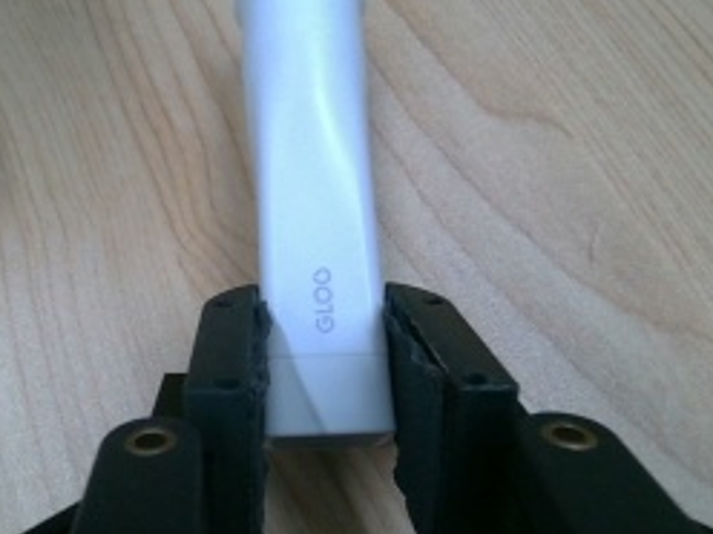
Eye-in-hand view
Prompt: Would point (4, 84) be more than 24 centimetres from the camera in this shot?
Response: No

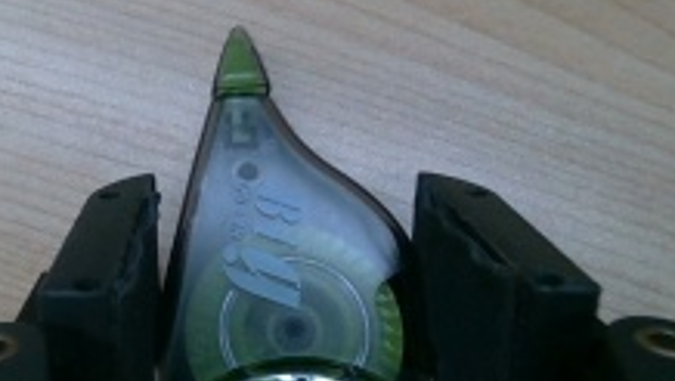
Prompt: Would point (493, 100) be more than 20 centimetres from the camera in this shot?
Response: No

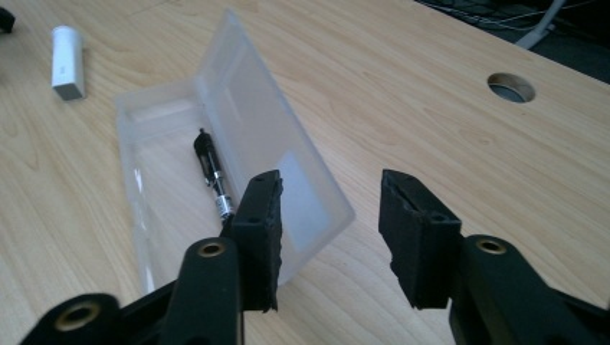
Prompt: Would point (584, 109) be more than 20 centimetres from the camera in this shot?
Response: Yes

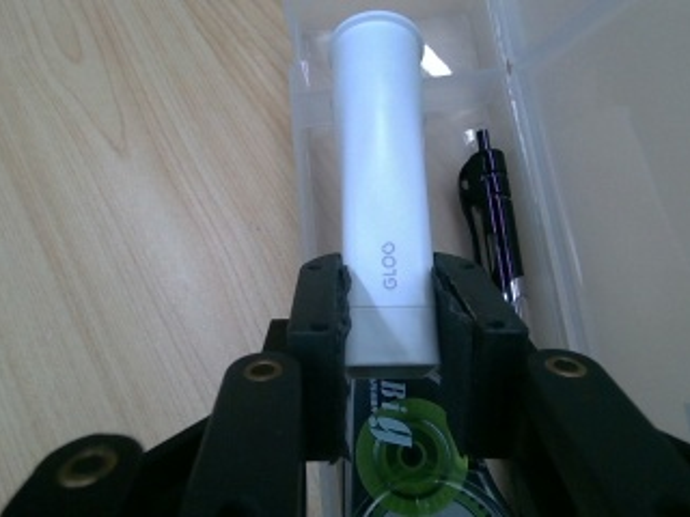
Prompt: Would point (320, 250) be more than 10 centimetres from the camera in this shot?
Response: Yes

